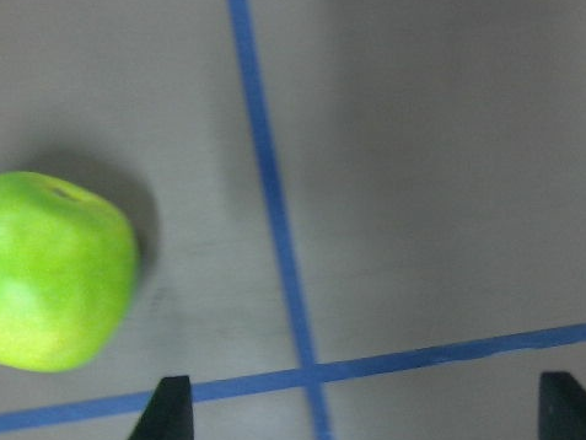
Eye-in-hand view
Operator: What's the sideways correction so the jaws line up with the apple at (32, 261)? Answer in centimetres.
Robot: left: 12.1
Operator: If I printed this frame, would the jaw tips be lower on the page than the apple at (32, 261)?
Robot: yes
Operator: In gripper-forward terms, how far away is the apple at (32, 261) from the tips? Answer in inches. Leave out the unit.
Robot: 2.3
